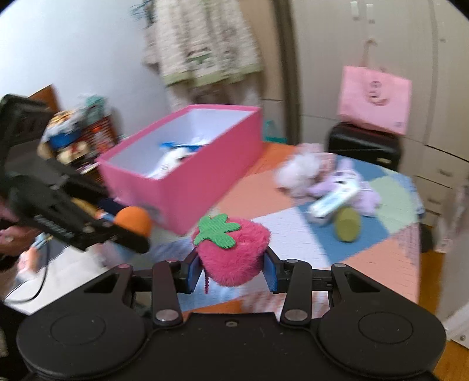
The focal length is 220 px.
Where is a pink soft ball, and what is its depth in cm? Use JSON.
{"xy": [233, 266], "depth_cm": 11.4}
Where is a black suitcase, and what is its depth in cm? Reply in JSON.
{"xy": [375, 147], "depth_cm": 73.1}
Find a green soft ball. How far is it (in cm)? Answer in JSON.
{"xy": [347, 221], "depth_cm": 25.7}
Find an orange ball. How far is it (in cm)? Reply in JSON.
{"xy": [134, 219], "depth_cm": 19.6}
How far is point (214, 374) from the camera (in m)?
0.04
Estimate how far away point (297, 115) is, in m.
1.09
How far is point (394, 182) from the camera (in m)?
0.35
